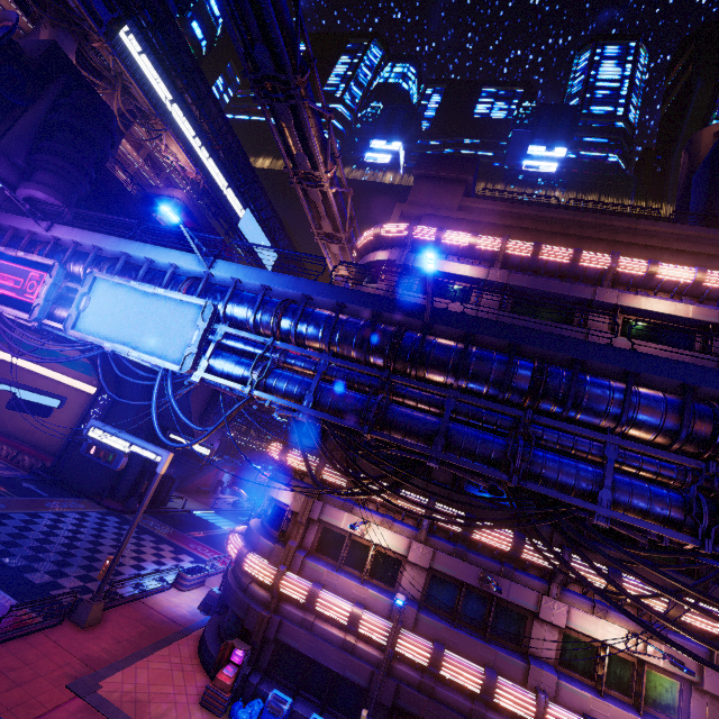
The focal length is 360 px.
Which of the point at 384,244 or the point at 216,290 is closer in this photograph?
the point at 216,290

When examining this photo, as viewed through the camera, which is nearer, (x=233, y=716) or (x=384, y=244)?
(x=233, y=716)

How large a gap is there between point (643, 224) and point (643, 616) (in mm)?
19369

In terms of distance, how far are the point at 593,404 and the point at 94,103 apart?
106 feet

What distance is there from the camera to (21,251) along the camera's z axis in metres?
19.3

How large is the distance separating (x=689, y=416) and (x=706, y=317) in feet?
28.8

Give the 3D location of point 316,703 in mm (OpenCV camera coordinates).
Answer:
(-1672, 13312, 13898)

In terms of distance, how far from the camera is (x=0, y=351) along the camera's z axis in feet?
122

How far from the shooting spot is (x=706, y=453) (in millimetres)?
10562

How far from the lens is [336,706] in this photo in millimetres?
13898

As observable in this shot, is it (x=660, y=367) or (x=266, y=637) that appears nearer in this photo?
(x=660, y=367)

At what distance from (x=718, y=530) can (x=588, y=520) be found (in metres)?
4.75

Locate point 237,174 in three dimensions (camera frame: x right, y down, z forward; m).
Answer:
(-19.23, -29.16, 56.72)

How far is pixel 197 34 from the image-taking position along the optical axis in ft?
260

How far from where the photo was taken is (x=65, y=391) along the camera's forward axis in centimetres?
3609

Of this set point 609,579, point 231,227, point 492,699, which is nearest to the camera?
point 609,579

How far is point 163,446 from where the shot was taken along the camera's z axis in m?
33.1

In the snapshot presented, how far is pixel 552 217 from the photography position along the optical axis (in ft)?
71.4

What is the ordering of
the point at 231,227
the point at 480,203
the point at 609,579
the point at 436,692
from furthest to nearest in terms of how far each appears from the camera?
the point at 231,227
the point at 480,203
the point at 436,692
the point at 609,579

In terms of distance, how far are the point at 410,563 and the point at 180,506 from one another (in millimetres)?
32673

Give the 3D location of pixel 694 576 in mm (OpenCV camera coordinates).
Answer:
(12061, 7818, 12930)

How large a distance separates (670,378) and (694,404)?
111cm

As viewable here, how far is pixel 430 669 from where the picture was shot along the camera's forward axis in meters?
12.8
